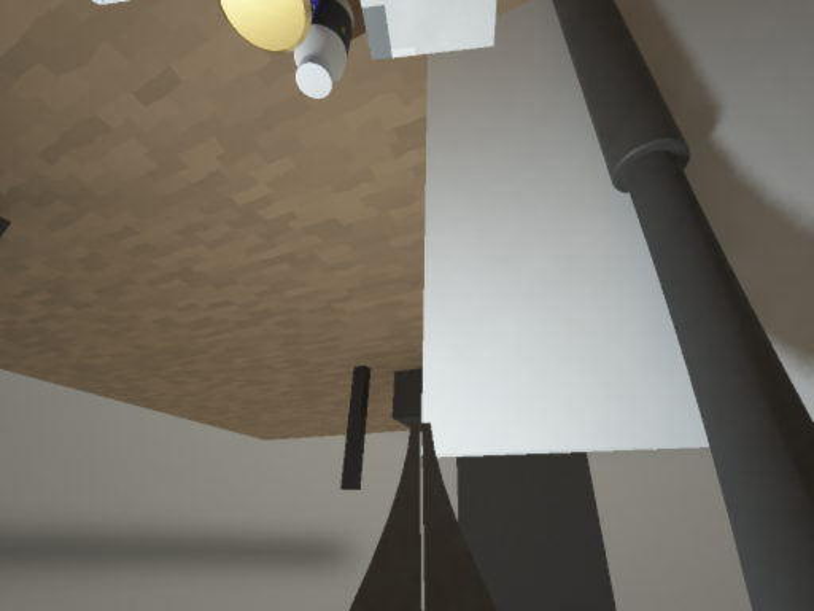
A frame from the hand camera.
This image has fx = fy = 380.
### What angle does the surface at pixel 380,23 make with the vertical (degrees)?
90

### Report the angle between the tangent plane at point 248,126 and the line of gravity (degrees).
90

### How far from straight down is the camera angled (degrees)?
60

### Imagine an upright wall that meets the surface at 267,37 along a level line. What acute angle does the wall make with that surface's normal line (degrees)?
0

